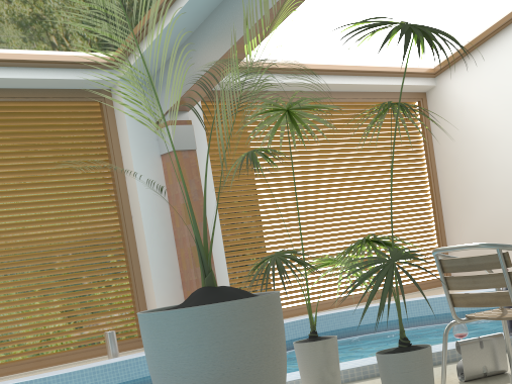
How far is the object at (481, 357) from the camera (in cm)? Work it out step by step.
Edges: (457, 366), (507, 356)
Actual size ≈ 27.7 cm
Size in the image = √((507 - 457)² + (366 - 356)²) = 51 px
Focal length ≈ 900 px
Depth = focal length × actual size / size in the image = 900 × 27.7 / 51 = 488.8 cm
